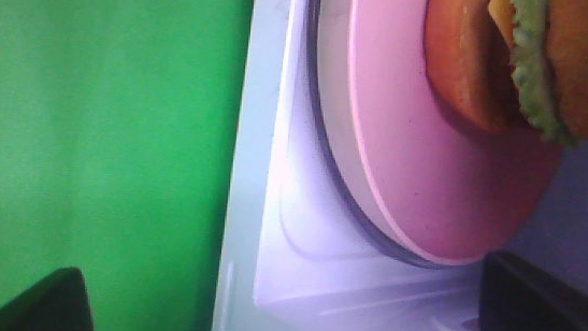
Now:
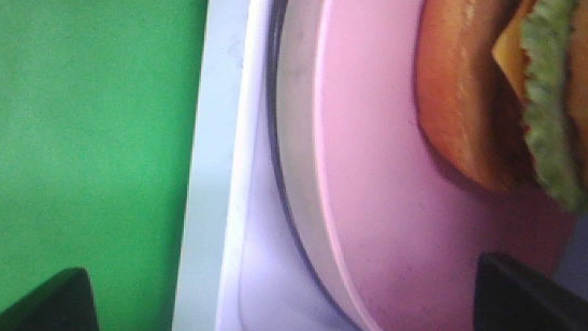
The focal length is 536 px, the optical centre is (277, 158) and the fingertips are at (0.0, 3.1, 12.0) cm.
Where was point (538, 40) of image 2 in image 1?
out of view
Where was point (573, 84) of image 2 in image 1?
[551, 31]
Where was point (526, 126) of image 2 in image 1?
[512, 65]
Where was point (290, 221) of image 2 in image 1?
[325, 143]
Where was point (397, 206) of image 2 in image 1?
[407, 141]
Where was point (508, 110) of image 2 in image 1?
[500, 57]
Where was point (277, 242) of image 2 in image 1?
[311, 163]
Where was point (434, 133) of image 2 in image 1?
[439, 80]
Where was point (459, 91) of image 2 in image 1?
[460, 42]
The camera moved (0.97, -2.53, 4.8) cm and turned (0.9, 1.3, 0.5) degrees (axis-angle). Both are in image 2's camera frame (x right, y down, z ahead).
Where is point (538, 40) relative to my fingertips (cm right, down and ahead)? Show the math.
Match in image 1: out of view, so can't triangulate
Depth ≈ 18.0 cm
Right of the camera ≈ 8.6 cm
Down from the camera ≈ -3.9 cm
Offset = (right, down, depth) - fingertips = (8.6, -3.9, 18.0) - (0.0, 3.1, 12.0) = (8.6, -7.0, 6.0) cm
If I closed now, would that point be between the fingertips? no
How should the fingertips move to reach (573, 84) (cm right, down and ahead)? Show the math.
Match in image 1: (551, 31)
Lens distortion: small
Corrected for the turn = (551, 31) rotated by (-0.9, -1.3, -0.5) degrees = (534, 39)
Parallax in y = 39 - 84 = -45 px
Pixels from centre = 39 - 158 = -119 px
Depth = (focal length × move down - pixels from centre × move ahead) / parallax = (536 × (-2.53) - (-119) × 4.8) / (-45) = (-1356.08 - (-571.2)) / (-45) = -784.88 / (-45) = 17.4 cm
Right of the camera ≈ 9.4 cm
Down from the camera ≈ -2.4 cm
Offset = (right, down, depth) - fingertips = (9.4, -2.4, 17.4) - (0.0, 3.1, 12.0) = (9.4, -5.5, 5.4) cm
If I closed now, would that point be between the fingertips? no
